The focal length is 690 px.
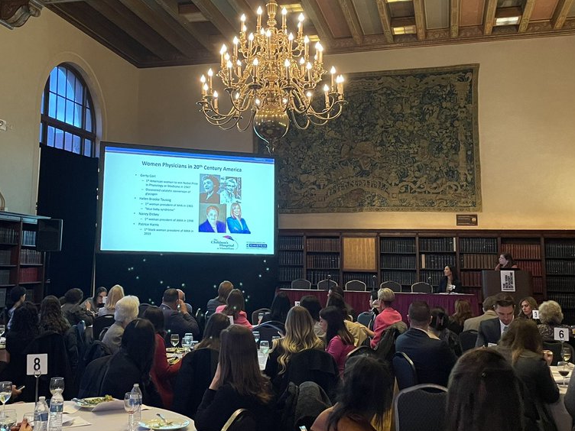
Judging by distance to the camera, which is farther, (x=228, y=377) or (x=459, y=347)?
(x=459, y=347)

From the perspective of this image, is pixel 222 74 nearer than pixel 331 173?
Yes

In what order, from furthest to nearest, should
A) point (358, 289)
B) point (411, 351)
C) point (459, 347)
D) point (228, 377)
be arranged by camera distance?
point (358, 289)
point (459, 347)
point (411, 351)
point (228, 377)

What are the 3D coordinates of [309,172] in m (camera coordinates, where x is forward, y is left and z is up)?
(12.82, -0.39, 0.80)

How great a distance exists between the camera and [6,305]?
8.97 meters

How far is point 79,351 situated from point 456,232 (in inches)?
309

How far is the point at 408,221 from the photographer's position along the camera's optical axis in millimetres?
12449

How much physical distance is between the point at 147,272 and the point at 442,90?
6.08 meters

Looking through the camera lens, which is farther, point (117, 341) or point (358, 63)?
point (358, 63)

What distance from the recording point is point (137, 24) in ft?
38.8

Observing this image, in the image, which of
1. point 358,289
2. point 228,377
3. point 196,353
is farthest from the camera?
point 358,289

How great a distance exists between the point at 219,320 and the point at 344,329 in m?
1.26

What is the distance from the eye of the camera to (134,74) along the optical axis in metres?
13.6

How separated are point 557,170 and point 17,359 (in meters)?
10.0

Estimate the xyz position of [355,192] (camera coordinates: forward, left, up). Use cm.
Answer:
(1264, -123, 42)

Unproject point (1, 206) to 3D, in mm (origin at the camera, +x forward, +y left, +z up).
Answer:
(9150, 3878, 115)

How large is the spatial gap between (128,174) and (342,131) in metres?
4.26

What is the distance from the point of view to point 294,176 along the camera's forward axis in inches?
508

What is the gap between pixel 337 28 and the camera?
12098mm

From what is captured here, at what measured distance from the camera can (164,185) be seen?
34.6ft

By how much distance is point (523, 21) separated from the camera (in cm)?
1148

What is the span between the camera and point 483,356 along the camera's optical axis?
1.94 m

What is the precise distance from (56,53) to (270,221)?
4358 millimetres
